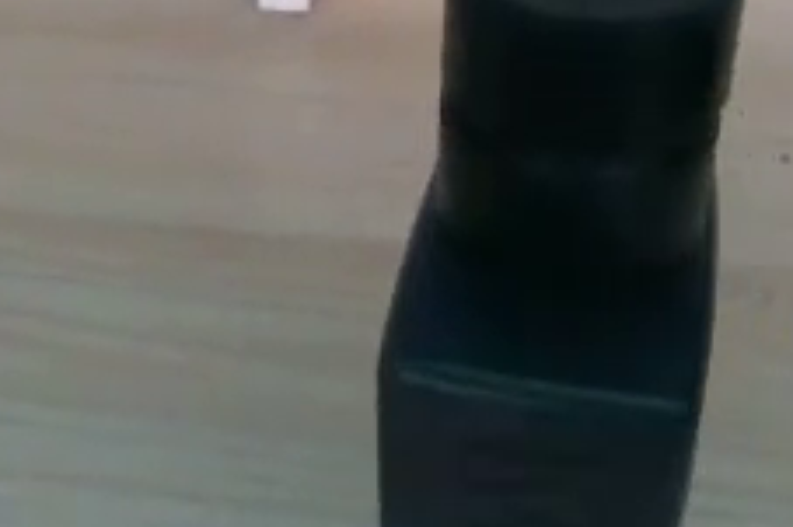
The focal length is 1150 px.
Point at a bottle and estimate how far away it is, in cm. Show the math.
Location: (550, 410)
Opposite edges: (400, 282), (711, 326)
Apparent size = sqrt((711 - 400)^2 + (326 - 282)^2) = 314 px
Real size: about 3.3 cm
Depth = focal length * real size / apparent size = 1150 * 3.3 / 314 = 12.1 cm
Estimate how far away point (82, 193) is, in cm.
31.8
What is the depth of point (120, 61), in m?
0.377
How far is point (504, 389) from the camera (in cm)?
11.7
